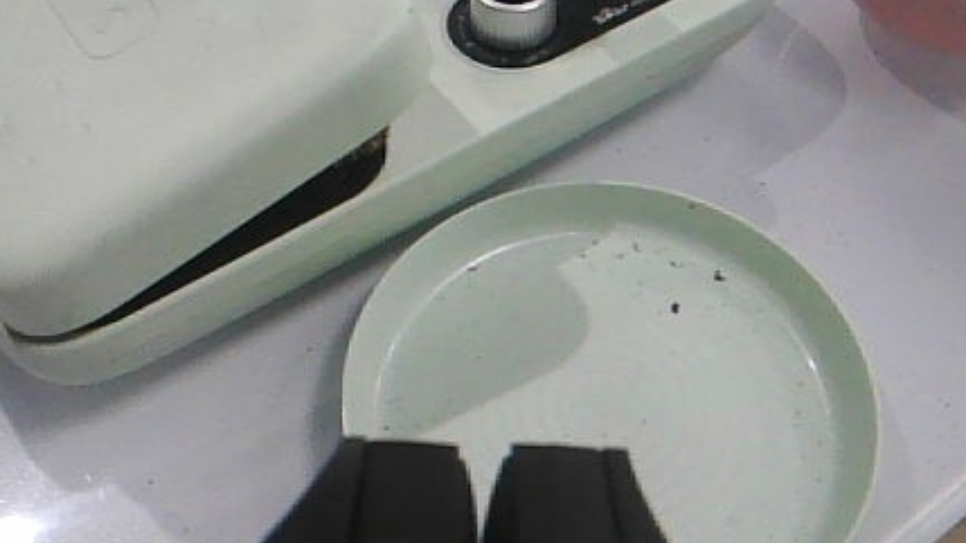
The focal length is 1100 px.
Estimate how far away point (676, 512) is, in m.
0.372
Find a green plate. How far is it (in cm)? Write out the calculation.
Location: (642, 379)
Edges: (393, 264), (872, 489)
Size in pixels = √((872 - 393)² + (489 - 264)²) = 529 px
Real size ≈ 18.4 cm
Distance from the camera = focal length × real size / size in pixels = 1100 × 18.4 / 529 = 38.3 cm
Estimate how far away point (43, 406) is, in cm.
40.2
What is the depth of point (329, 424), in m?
0.398
